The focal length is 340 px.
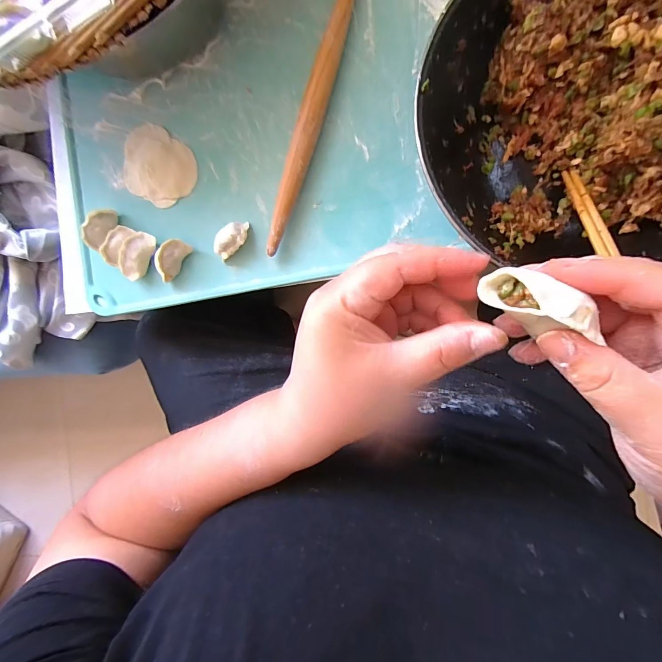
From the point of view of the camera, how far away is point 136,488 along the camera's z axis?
0.224 metres

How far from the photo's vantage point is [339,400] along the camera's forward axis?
6.03 inches

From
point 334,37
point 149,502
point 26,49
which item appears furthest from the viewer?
point 334,37

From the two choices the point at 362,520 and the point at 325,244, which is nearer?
the point at 362,520

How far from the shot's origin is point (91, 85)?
41.3 centimetres

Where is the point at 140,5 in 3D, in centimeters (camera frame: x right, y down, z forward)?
(-16.1, -27.5, 28.8)

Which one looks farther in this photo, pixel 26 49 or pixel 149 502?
pixel 26 49

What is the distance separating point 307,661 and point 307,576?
27 mm

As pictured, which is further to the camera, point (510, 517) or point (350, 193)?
point (350, 193)

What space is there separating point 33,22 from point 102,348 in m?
0.495

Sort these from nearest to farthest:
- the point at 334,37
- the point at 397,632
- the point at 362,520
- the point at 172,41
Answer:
the point at 397,632
the point at 362,520
the point at 334,37
the point at 172,41

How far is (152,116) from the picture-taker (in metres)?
0.406

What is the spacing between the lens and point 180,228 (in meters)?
0.401

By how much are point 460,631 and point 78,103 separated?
613 millimetres

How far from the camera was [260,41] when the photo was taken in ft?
1.260

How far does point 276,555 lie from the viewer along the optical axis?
0.157 metres

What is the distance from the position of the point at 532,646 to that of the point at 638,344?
0.130 m

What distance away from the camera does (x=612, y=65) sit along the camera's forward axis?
0.967 ft

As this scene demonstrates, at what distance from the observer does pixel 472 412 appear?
29.6 cm

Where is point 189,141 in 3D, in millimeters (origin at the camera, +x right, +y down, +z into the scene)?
(-168, -225, 402)

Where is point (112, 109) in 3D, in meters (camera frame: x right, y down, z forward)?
(-0.268, -0.270, 0.416)

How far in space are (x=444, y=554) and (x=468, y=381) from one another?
0.196 m

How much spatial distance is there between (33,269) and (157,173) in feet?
1.099
